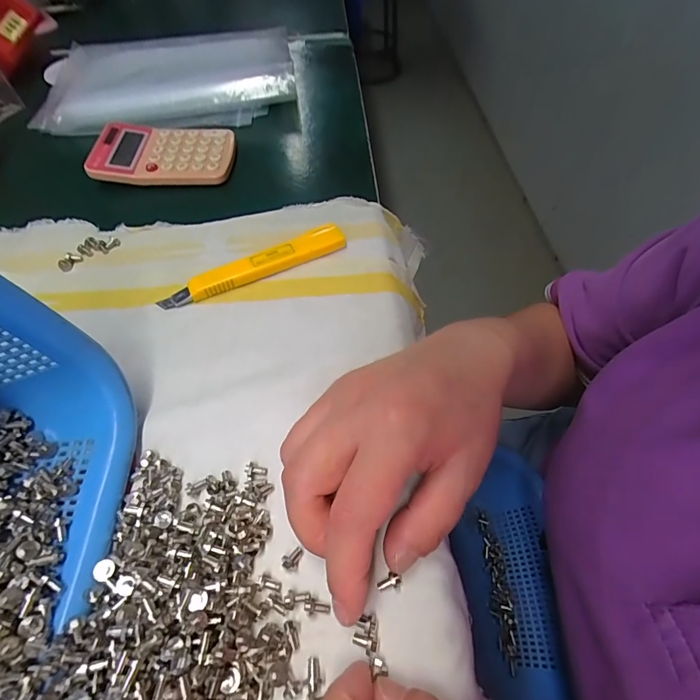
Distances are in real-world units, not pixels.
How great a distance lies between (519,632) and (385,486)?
28.7 centimetres

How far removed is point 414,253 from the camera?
1.176 ft

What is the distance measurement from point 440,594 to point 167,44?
593 millimetres

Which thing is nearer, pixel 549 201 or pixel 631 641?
pixel 631 641

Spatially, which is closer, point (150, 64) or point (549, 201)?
point (150, 64)

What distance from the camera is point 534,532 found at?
0.350m

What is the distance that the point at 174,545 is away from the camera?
0.181 m

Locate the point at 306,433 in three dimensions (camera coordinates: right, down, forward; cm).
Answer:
(-1.9, 3.8, 17.8)

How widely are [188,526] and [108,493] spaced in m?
0.043

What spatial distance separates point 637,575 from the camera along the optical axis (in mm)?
181

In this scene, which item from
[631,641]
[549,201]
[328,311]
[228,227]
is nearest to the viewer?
[631,641]

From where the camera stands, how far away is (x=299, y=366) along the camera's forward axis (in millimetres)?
239

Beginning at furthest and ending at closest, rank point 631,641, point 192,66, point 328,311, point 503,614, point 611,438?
point 192,66 > point 503,614 > point 328,311 > point 611,438 > point 631,641

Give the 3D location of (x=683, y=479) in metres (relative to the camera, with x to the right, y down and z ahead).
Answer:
(0.147, 0.057, 0.174)

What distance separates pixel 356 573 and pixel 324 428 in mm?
57

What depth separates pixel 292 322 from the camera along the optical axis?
257 millimetres

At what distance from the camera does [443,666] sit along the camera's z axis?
0.161 meters

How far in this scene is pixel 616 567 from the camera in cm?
19.1

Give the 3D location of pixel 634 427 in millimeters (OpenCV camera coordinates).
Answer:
(148, 41, 206)

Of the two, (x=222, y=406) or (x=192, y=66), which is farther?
(x=192, y=66)

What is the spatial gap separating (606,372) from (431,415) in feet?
0.460

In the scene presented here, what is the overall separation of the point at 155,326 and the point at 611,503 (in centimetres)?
28.0

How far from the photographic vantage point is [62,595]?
167 millimetres
